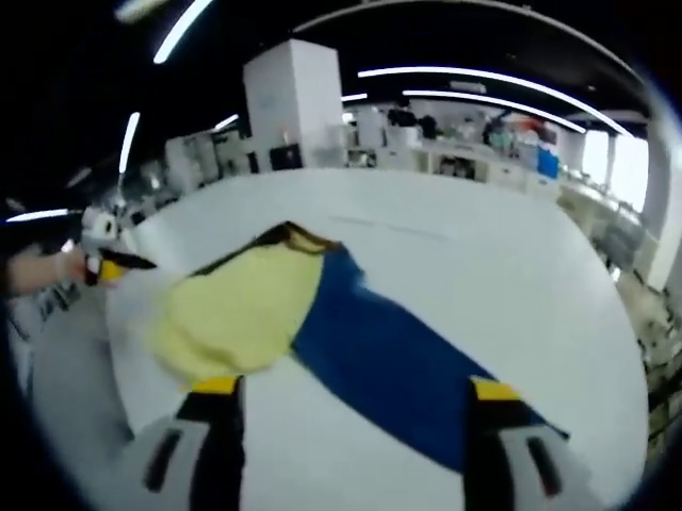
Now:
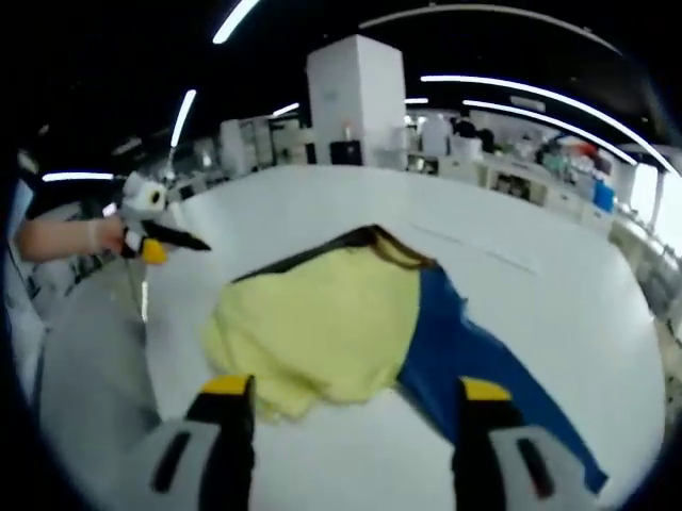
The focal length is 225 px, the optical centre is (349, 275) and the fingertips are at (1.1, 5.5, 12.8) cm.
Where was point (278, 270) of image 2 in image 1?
[204, 273]
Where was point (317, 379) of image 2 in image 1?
[230, 355]
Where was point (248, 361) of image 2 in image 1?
[184, 353]
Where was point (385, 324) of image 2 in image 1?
[286, 303]
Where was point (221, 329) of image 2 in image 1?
[166, 331]
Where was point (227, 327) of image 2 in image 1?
[169, 328]
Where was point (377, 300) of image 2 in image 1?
[282, 285]
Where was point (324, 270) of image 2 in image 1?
[241, 267]
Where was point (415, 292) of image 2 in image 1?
[316, 273]
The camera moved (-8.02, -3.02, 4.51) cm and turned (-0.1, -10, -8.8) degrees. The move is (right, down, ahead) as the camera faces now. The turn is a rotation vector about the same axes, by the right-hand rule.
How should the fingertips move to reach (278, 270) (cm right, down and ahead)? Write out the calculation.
In image 1: (204, 273)
Lens distortion: too large to triangulate
Depth by eye ≈ 33.0 cm
Right of the camera ≈ -10.9 cm
Down from the camera ≈ -0.6 cm
From the fingertips = (right, down, depth) - fingertips = (-10.9, -0.6, 33.0) - (1.1, 5.5, 12.8) = (-12.0, -6.1, 20.2) cm
Between the fingers? no
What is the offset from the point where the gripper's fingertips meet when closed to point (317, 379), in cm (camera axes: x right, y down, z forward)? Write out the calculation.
In image 1: (230, 355)
Lens distortion: too large to triangulate
Depth by eye ≈ 19.7 cm
Right of the camera ≈ -3.2 cm
Down from the camera ≈ 10.0 cm
From the fingertips = (right, down, depth) - fingertips = (-3.2, 10.0, 19.7) - (1.1, 5.5, 12.8) = (-4.3, 4.5, 6.9) cm
Between the fingers? no
